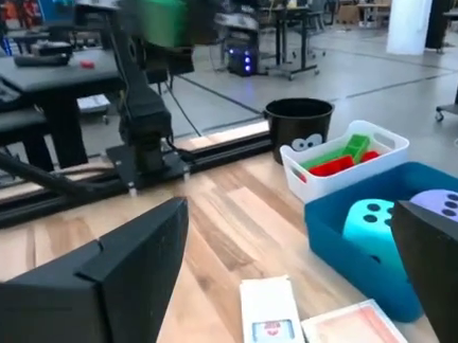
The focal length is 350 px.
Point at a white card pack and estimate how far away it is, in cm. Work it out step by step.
Position in the image: (271, 322)
Edge pixels: (241, 313), (297, 309)
Size in the image = √((297 - 241)² + (313 - 309)²) = 56 px
True size ≈ 6.2 cm
Distance = focal length · true size / size in the image = 350 · 6.2 / 56 = 38.8 cm
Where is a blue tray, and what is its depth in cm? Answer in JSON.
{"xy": [412, 178], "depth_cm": 59.3}
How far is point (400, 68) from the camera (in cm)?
546.7
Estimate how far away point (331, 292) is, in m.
0.427
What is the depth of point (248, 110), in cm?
395.5
